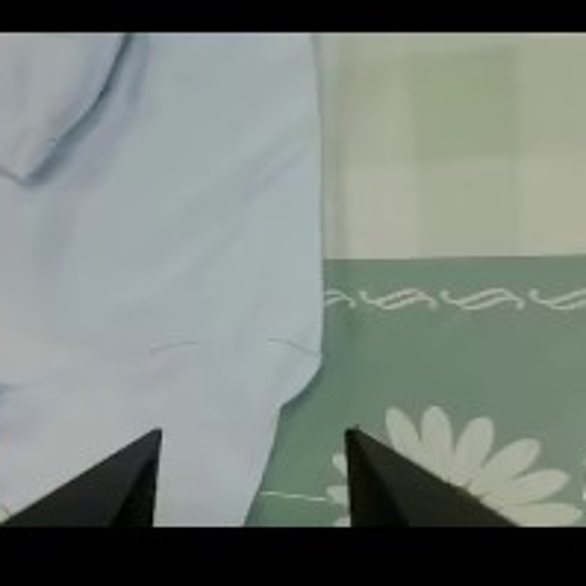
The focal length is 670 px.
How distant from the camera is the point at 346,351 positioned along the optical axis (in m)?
0.326

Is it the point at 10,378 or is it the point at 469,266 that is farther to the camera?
the point at 10,378

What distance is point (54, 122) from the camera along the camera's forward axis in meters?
0.322

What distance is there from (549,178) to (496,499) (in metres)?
0.157

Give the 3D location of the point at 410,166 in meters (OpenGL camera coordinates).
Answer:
(0.048, 0.052, -0.283)

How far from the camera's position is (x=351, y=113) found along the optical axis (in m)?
0.282

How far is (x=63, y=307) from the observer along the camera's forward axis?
0.368 meters

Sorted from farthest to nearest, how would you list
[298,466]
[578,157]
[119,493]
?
[298,466]
[578,157]
[119,493]

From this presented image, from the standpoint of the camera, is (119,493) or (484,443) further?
(484,443)

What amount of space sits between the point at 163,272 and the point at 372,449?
190mm

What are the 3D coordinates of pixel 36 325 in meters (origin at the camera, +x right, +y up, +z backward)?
(-0.147, -0.019, -0.379)

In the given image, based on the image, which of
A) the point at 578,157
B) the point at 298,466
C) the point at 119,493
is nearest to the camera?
the point at 119,493

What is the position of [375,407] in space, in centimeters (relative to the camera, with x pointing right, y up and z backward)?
(4.0, -5.6, -33.3)

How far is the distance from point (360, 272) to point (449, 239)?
41mm

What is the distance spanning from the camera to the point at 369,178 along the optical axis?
0.290 meters

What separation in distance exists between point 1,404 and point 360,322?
0.244 meters

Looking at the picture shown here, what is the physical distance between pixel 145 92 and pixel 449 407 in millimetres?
201

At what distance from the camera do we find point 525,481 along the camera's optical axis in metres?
0.323

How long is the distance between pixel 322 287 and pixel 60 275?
0.147 metres

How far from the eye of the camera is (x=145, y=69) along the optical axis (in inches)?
11.78

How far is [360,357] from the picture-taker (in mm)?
325

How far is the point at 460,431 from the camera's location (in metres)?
0.323

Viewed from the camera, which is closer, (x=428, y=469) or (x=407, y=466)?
(x=407, y=466)
